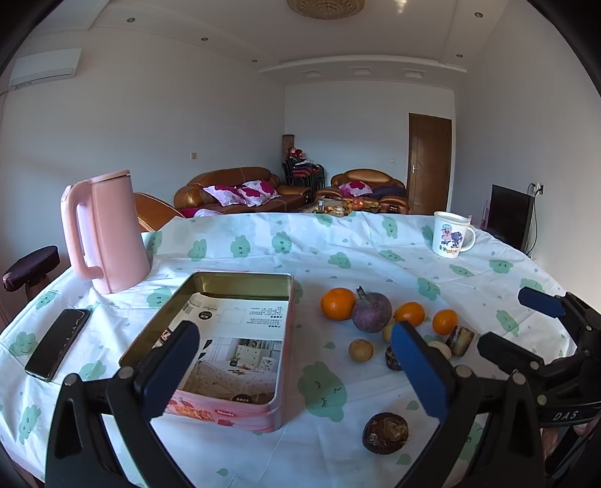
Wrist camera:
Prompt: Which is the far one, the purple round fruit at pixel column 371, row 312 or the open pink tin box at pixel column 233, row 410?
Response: It would be the purple round fruit.

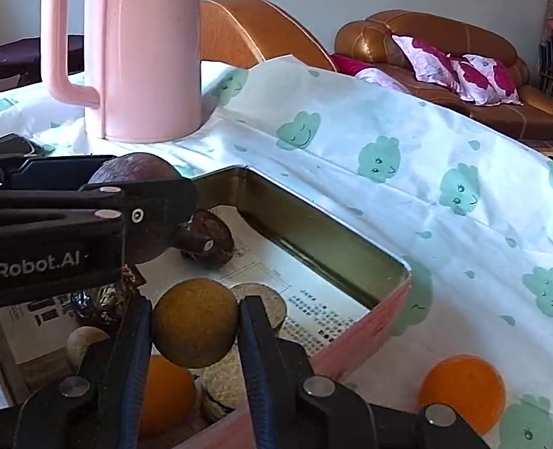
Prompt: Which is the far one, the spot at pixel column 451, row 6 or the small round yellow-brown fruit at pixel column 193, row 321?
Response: It would be the spot at pixel column 451, row 6.

